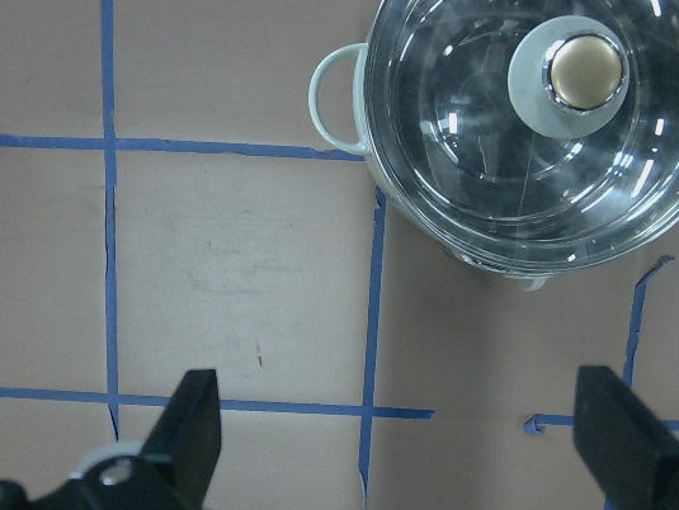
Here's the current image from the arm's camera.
Query: From where the camera stands, is the pot at x=444, y=209 or the spot at pixel x=589, y=461 closer?
Result: spot at pixel x=589, y=461
Query: What's the camera's distance to the spot at pixel x=458, y=344? (Unit: mm) Leave out the unit.
Result: 541
Query: Depth of the spot at pixel x=580, y=9 from the viewer? (Unit: mm) Leave out the unit.
Result: 412
Query: Using depth, how far is the spot at pixel x=258, y=261 from the pot at x=444, y=209? (Unit: mm) Leave out the unit.
Result: 196
Query: Would the spot at pixel x=258, y=261 be more than 400 mm from the camera in this shot? Write 1 for yes and 0 for no.
Result: 1
Query: What's the distance from my viewpoint to the spot at pixel x=527, y=213? (Unit: mm) Leave out the unit.
Result: 463
Query: How much distance lies between the spot at pixel x=589, y=461 and the spot at pixel x=580, y=9, point to point? (Unit: mm) Leave out the unit.
Result: 372
Query: The spot at pixel x=174, y=4 is how far from the camera? (Unit: mm) Leave out the unit.
Result: 491
